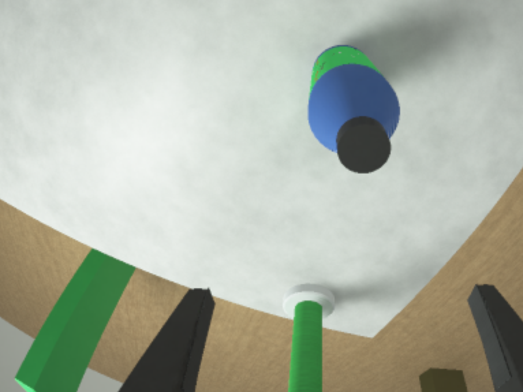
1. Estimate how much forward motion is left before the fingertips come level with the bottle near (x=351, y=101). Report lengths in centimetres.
Still 12.2 cm.
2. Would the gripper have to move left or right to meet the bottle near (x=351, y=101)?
Right.
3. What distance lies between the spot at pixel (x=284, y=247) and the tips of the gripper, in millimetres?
That's about 379 mm.
